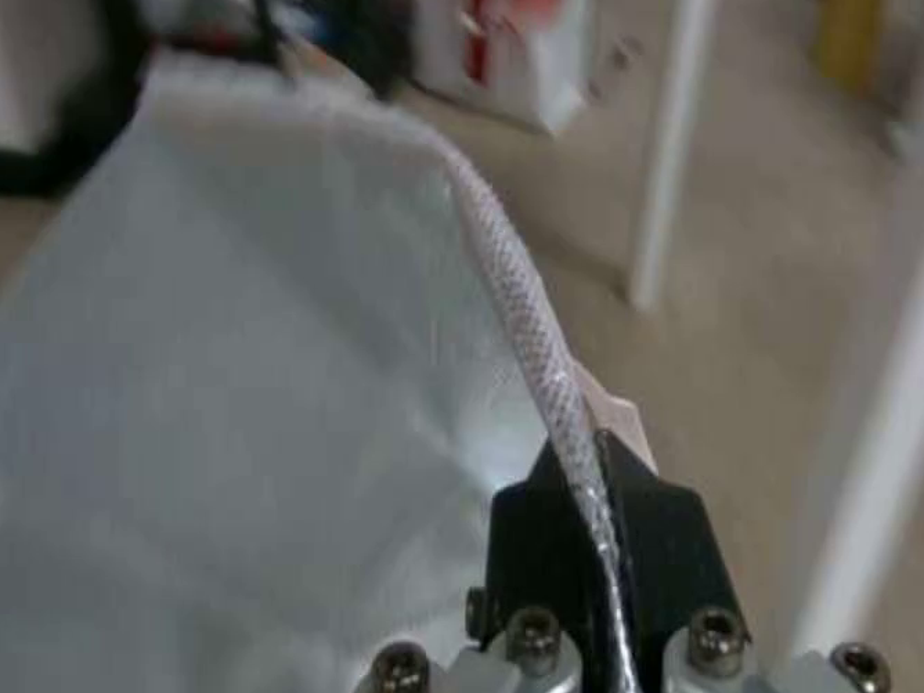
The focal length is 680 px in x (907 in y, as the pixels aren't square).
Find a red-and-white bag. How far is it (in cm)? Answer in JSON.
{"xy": [505, 8], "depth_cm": 114.1}
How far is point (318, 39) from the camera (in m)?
1.15
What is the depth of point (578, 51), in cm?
128.0
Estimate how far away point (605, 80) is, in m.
1.44
